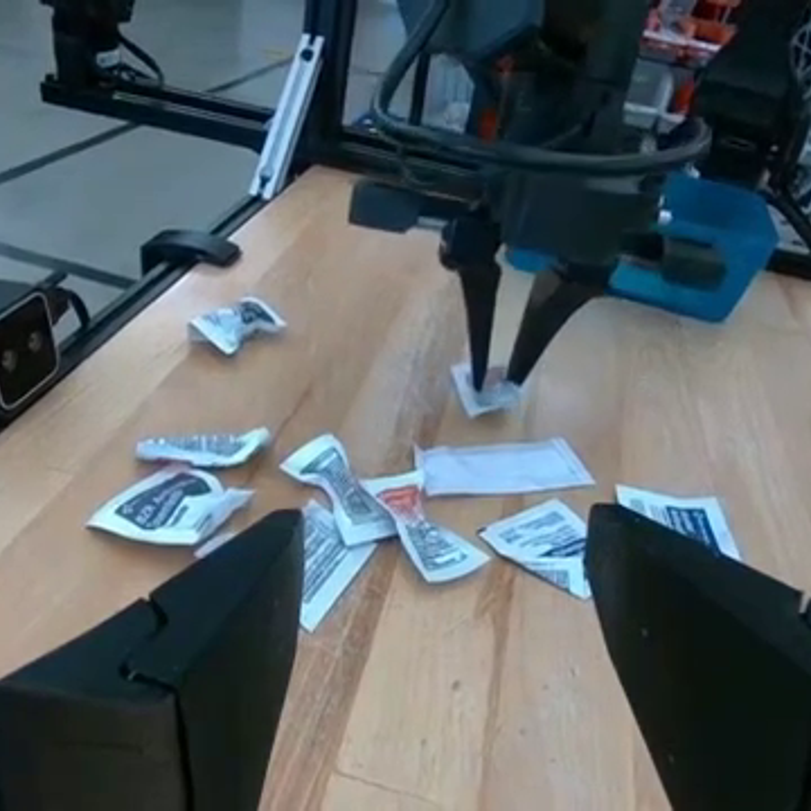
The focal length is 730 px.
- Does a rightward nudge carry the blue bin @ column 726, row 203 away from the centre or toward the centre of the image?
= away from the centre
- If the blue bin @ column 726, row 203 were nudged away from the picture's centre line, which way would it travel, right or left?
= right
